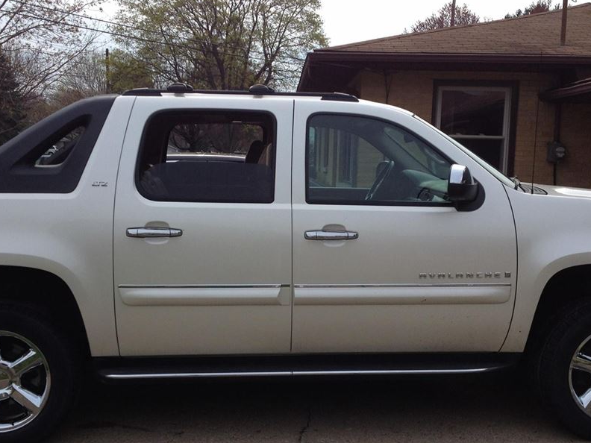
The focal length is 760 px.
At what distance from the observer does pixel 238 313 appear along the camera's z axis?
4150mm

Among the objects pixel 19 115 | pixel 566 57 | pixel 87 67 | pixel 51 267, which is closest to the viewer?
pixel 51 267

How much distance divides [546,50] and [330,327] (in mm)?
7818

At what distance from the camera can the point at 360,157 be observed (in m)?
4.39

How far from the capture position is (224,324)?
164 inches

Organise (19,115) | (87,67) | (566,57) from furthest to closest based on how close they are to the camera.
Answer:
1. (87,67)
2. (19,115)
3. (566,57)

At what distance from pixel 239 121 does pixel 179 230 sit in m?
0.84

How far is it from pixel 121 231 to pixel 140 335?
1.91 feet

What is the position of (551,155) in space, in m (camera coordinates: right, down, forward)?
(3.66, -0.94, 10.92)

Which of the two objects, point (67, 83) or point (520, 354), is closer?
point (520, 354)

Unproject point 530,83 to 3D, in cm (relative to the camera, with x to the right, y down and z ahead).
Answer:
(338, -197, 1095)

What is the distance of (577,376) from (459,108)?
7.17 metres

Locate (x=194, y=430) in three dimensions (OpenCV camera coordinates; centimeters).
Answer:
(-61, 126, 456)

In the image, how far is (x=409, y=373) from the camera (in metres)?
4.30

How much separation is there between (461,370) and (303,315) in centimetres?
96

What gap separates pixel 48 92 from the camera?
25.6 meters

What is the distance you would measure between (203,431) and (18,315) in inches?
51.1

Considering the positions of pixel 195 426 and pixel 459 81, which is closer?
pixel 195 426

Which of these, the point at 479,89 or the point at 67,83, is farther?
the point at 67,83

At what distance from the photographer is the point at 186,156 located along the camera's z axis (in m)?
4.50

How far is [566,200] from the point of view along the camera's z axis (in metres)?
4.31

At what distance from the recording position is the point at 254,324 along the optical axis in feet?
13.7

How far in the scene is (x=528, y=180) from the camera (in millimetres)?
11072
